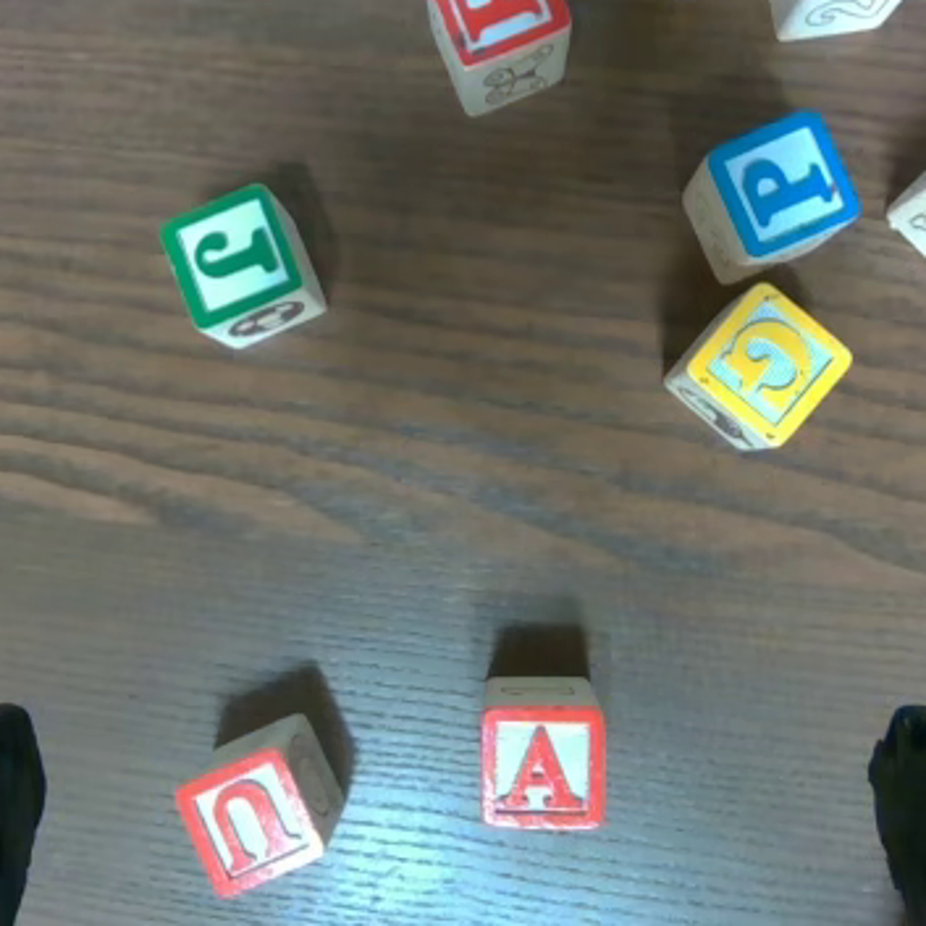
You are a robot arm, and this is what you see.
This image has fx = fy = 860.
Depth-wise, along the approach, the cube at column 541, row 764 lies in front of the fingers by 8 centimeters.
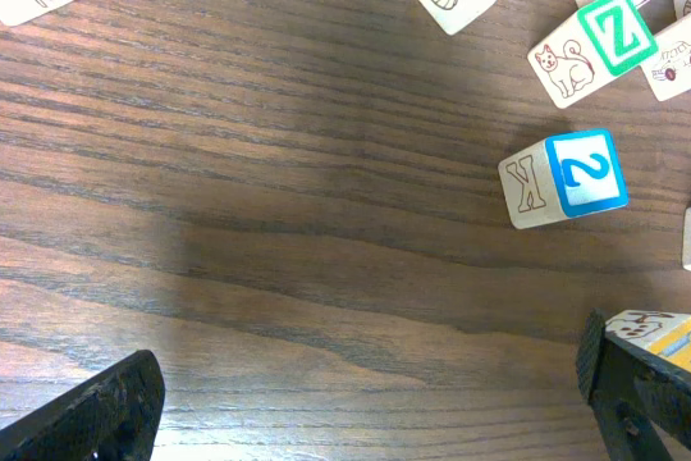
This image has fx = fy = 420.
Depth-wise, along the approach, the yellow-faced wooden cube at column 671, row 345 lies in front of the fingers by 5 centimeters.
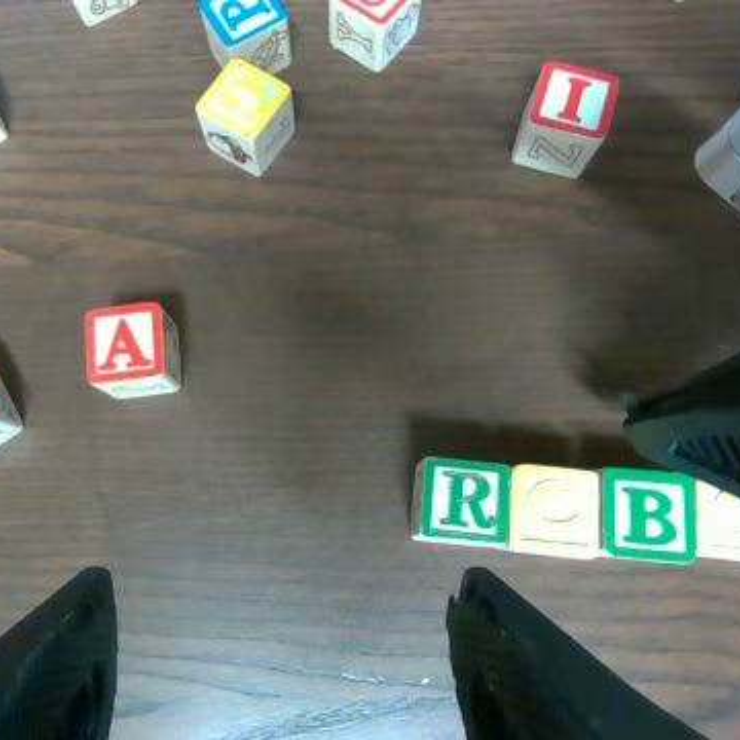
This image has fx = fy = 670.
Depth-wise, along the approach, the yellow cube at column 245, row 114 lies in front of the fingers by 22 centimeters.
